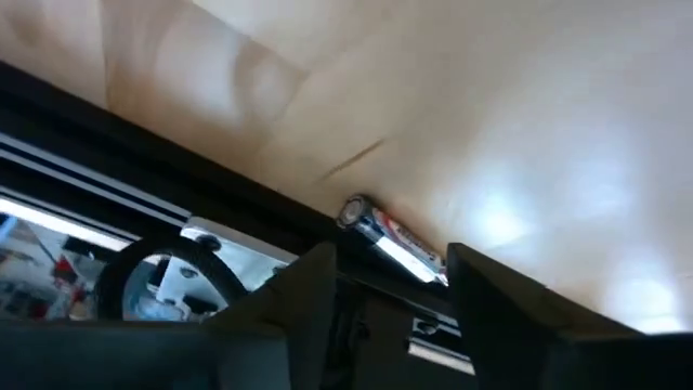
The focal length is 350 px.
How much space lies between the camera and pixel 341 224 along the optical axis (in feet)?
0.450

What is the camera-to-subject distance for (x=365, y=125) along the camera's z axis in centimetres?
9.9

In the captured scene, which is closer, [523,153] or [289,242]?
[523,153]

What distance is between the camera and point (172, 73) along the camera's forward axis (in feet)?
0.316

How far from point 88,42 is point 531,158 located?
12.5cm

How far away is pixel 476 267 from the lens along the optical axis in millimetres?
85

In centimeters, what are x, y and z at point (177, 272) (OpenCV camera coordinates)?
(-6.0, 2.6, 12.1)

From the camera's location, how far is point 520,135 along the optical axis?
0.091 m

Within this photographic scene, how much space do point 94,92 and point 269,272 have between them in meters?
0.085

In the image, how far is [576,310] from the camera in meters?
0.064

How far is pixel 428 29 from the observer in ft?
0.236

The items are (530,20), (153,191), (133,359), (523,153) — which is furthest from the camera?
(153,191)

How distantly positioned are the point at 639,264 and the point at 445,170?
0.299 feet

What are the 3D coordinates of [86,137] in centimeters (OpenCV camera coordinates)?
(-8.5, -2.0, 11.3)

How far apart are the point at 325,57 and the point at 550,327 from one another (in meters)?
0.072

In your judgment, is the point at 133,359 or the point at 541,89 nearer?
the point at 133,359

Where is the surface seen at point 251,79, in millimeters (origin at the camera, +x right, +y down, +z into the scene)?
(-26, -32, 93)

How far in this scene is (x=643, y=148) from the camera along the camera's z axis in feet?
0.284

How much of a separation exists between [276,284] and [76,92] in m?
0.096

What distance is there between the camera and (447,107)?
0.088 m

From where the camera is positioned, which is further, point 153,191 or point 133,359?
point 153,191

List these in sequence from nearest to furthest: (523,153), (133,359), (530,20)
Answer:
(133,359), (530,20), (523,153)

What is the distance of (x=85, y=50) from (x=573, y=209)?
152 millimetres
